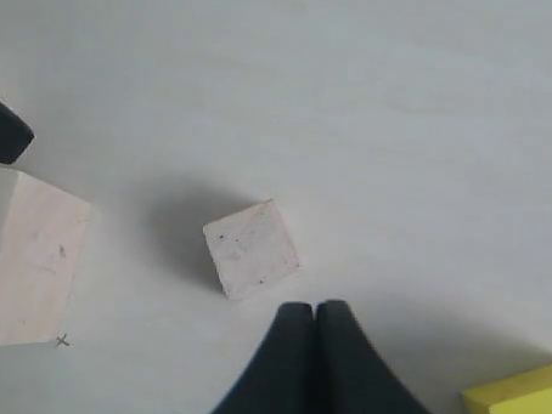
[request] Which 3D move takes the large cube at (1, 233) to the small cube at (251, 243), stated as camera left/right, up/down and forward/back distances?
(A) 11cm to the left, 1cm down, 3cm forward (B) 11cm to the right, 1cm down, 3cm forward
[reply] (B) 11cm to the right, 1cm down, 3cm forward
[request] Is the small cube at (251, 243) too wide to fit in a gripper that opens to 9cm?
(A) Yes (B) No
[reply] (B) No
